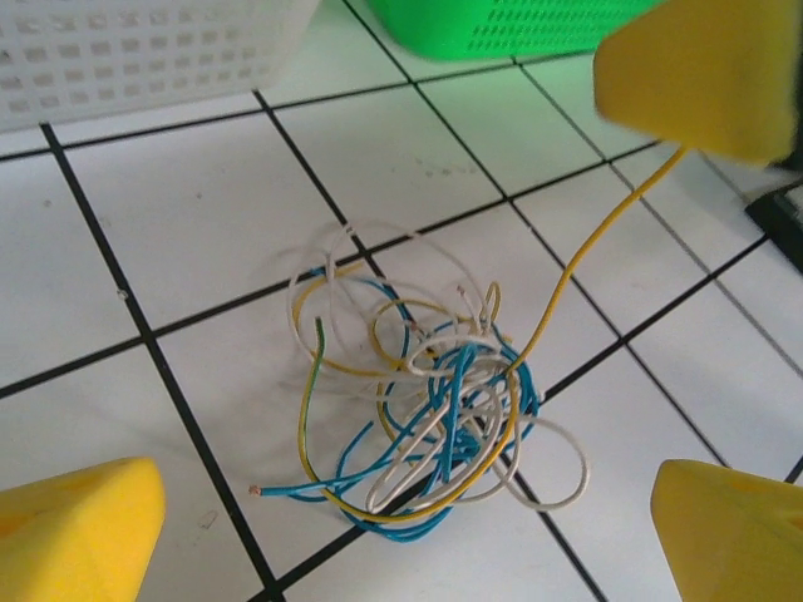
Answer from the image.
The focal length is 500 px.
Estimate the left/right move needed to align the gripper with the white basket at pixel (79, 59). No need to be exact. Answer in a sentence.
To be in line with the white basket at pixel (79, 59), the fingertips should slide 12 cm to the left.

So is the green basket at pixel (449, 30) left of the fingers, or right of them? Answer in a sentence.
Relative to my fingers, the green basket at pixel (449, 30) is on my right.

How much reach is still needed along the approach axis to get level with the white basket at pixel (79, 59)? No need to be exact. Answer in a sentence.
Along where the gripper points, the separation between its tips and the white basket at pixel (79, 59) is 14 cm.

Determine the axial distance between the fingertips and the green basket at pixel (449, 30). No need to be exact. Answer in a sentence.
Along where the gripper points, the separation between its tips and the green basket at pixel (449, 30) is 28 cm.

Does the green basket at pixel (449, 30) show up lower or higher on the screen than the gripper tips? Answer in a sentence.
The green basket at pixel (449, 30) is higher in the image.

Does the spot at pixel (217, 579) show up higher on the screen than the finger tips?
No.

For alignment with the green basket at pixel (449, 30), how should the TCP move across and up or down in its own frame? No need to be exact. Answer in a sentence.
It's 3 cm to the right and 9 cm up in the gripper's frame.

